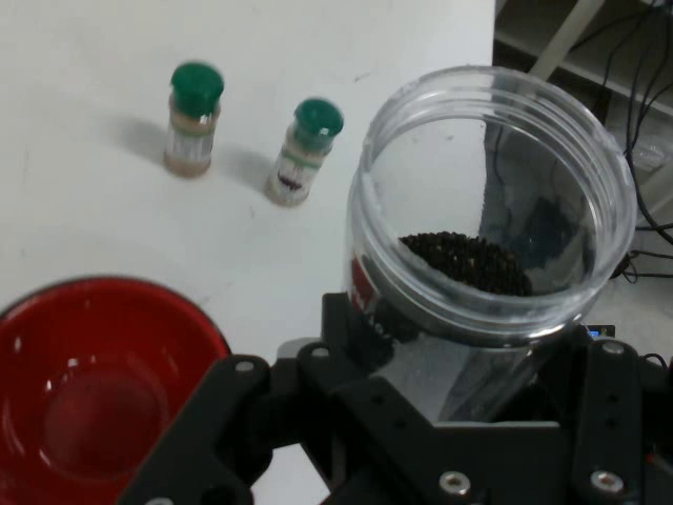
Identify the one closer to the camera: the spot at pixel (261, 289) or the spot at pixel (400, 37). Use a full sentence. -> Of the two, the spot at pixel (261, 289) and the spot at pixel (400, 37), the one nearest the camera is the spot at pixel (261, 289).
What distance separates the spot at pixel (75, 324) from the camera? Use a full sentence. -> The camera depth at the spot at pixel (75, 324) is 15.9 inches.
What's the camera depth reading for the spot at pixel (547, 490)? Use a full sentence. -> The spot at pixel (547, 490) lies at roughly 4.0 inches from the camera.
Which one is farther, camera-wise: the spot at pixel (69, 407) or the spot at pixel (20, 160)? Use a full sentence. -> Of the two, the spot at pixel (69, 407) and the spot at pixel (20, 160), the farther is the spot at pixel (20, 160).
how far apart the spot at pixel (20, 160) and the spot at pixel (180, 406)
Use a full sentence. -> The distance from the spot at pixel (20, 160) to the spot at pixel (180, 406) is 9.0 inches.
Roughly how far is the spot at pixel (75, 324) from the spot at pixel (400, 37) in the actual scene? Use a full sentence. -> Measured point to point, the spot at pixel (75, 324) and the spot at pixel (400, 37) are 18.4 inches apart.
What's the distance to the spot at pixel (180, 406) from the camera position? Use a full sentence. -> The distance between the lens and the spot at pixel (180, 406) is 16.9 inches.
